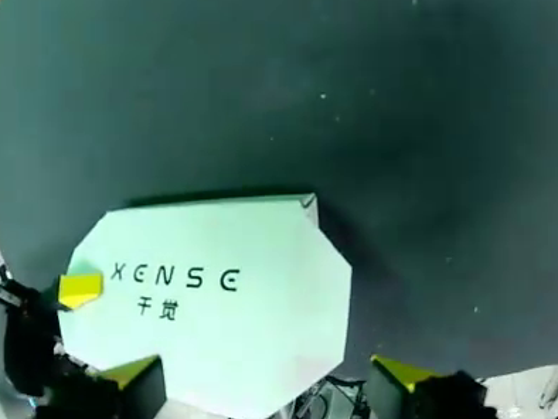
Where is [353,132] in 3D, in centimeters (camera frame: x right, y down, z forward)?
(5.5, -5.9, 21.3)

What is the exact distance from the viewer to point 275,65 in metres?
0.213

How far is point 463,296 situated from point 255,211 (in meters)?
0.197

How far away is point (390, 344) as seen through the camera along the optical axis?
25.4cm

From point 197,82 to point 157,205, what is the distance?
12.8 cm

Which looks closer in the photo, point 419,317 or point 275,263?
point 275,263

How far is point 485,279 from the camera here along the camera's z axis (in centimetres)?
21.1

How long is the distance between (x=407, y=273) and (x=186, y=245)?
0.597 ft

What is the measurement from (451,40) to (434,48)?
0.017 m

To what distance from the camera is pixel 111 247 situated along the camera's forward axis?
0.242m

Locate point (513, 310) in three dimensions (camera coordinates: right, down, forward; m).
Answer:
(0.228, 0.086, 0.207)

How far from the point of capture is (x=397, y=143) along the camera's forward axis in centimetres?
20.6

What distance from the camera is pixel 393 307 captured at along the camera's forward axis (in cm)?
24.3

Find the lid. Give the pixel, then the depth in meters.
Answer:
(215, 312), 0.181 meters

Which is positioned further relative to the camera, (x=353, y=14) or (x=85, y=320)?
(x=85, y=320)

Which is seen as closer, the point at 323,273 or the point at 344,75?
the point at 323,273

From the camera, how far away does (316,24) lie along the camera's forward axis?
0.195 meters

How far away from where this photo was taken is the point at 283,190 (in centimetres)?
24.2
